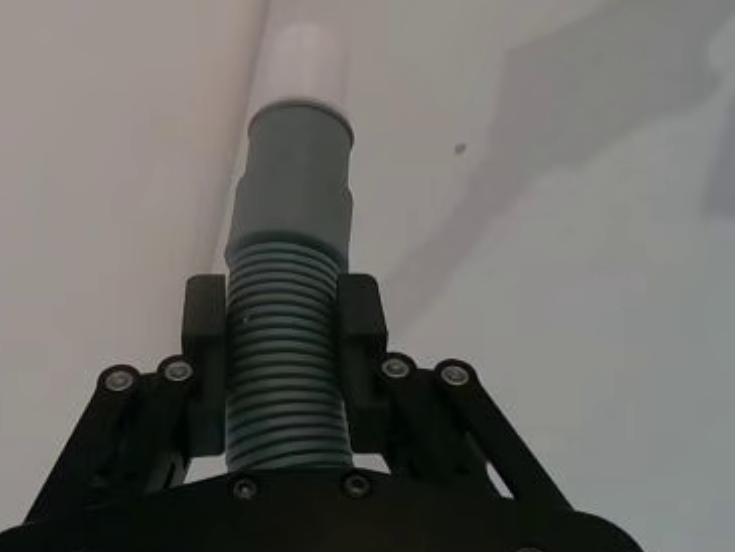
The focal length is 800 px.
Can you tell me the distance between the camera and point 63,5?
0.460 meters

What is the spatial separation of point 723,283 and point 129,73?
0.375 metres

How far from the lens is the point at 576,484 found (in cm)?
26.6

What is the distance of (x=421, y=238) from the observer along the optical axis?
34.2 centimetres

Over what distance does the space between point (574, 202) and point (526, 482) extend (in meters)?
0.203

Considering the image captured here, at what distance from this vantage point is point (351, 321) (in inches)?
5.83

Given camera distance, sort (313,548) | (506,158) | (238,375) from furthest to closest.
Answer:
(506,158)
(238,375)
(313,548)

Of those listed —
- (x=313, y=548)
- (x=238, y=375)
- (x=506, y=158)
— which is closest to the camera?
(x=313, y=548)

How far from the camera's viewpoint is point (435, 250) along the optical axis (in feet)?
1.099

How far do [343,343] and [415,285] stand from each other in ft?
0.618

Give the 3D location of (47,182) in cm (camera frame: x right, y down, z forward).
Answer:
(-18.4, -5.3, 43.5)

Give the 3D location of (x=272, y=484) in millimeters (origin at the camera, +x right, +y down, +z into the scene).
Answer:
(-13, 27, 106)

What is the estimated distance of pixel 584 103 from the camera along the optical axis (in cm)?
32.3

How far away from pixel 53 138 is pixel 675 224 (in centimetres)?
33.4

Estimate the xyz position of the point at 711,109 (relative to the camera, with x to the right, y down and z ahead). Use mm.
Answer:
(119, -59, 291)

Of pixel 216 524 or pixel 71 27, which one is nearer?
pixel 216 524

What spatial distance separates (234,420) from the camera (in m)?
0.142

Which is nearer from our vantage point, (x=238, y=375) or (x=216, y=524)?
(x=216, y=524)

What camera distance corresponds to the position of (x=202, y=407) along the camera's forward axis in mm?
136

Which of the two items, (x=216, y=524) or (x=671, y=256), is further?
(x=671, y=256)

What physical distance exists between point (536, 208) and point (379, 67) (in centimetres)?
13.3

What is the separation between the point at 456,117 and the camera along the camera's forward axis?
1.178ft

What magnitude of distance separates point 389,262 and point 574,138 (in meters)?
0.091
